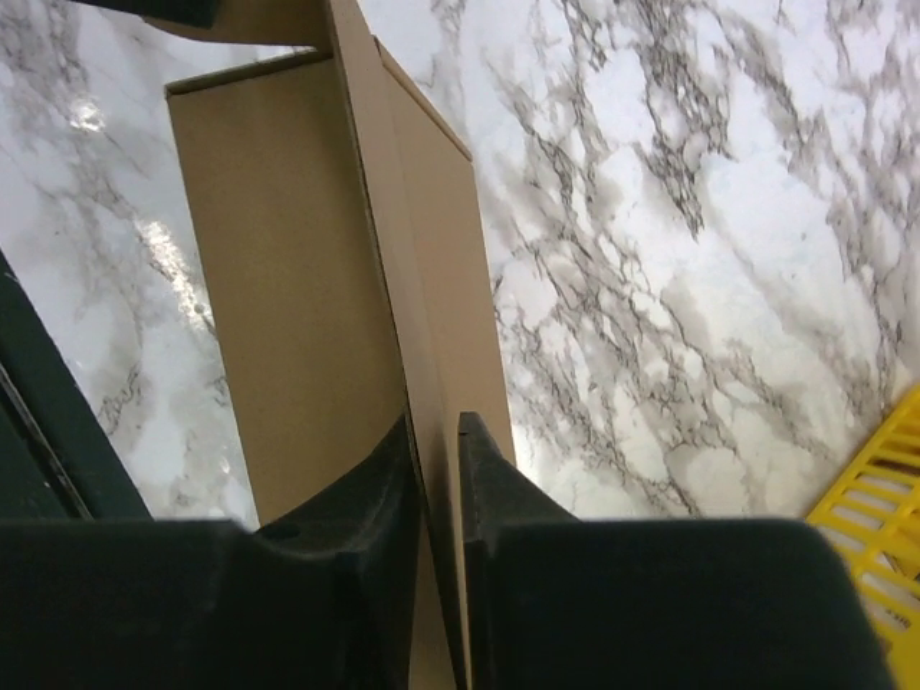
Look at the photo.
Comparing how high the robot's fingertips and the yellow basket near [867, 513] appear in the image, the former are higher.
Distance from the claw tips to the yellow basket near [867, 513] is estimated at 14 in.
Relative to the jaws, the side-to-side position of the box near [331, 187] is 1 in left.
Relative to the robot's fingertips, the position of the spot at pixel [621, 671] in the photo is lower.
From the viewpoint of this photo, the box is 6 in away.
